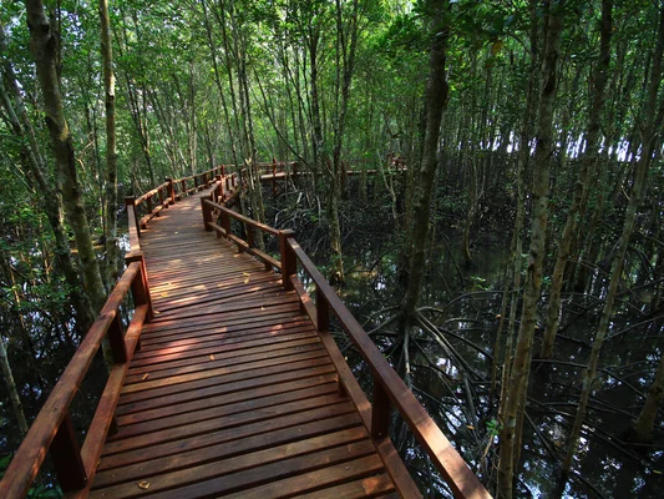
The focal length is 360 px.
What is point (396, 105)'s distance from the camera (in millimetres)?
12535

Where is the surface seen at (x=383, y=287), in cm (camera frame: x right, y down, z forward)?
(165, 124, 1173)

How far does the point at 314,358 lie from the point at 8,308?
10.8 m

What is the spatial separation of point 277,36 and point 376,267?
7.86m

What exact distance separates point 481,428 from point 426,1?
5.77 metres

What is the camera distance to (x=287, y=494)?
2.27m

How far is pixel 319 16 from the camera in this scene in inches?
297

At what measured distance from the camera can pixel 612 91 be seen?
6.97 m

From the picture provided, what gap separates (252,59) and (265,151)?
19985mm

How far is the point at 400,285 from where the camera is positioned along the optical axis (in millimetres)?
11202

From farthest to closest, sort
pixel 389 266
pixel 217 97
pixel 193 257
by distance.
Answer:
1. pixel 217 97
2. pixel 389 266
3. pixel 193 257

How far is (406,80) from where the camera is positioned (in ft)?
31.4

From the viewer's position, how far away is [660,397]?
4.55 meters

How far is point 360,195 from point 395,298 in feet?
27.4

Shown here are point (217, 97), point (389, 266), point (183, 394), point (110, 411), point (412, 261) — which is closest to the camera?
point (110, 411)

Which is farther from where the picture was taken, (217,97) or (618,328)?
(217,97)

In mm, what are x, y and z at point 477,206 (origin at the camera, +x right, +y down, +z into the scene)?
(5923, -1747, 14811)

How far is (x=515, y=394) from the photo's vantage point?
2954 millimetres

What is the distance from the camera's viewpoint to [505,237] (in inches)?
593

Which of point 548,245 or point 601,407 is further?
point 548,245

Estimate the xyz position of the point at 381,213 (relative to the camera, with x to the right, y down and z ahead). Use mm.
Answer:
(2214, -1583, 16121)

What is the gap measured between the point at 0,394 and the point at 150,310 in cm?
580

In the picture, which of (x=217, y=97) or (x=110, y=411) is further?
(x=217, y=97)
